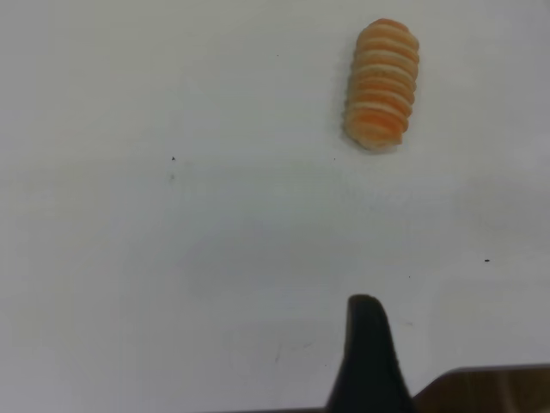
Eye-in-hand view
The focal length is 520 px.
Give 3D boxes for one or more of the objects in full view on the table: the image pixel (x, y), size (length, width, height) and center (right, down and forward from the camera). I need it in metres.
orange striped bread roll: [382, 87]; [0.140, 0.061, 0.038]; [0.105, -0.118, 0.519] m

